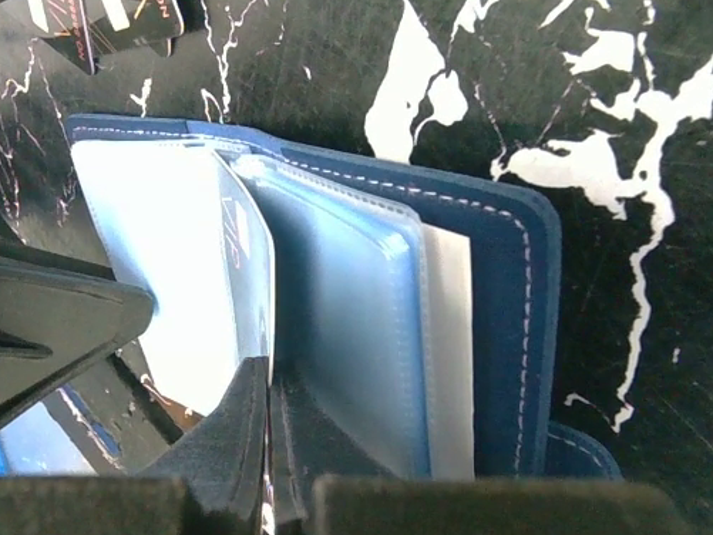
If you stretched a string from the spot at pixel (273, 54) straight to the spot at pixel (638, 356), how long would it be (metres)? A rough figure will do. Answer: 0.09 m
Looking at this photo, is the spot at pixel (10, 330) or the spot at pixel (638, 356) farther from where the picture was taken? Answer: The spot at pixel (10, 330)
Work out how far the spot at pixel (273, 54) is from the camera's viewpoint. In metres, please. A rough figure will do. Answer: 0.13 m
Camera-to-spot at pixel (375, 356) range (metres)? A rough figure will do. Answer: 0.11 m
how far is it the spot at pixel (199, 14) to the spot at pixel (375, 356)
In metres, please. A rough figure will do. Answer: 0.08 m
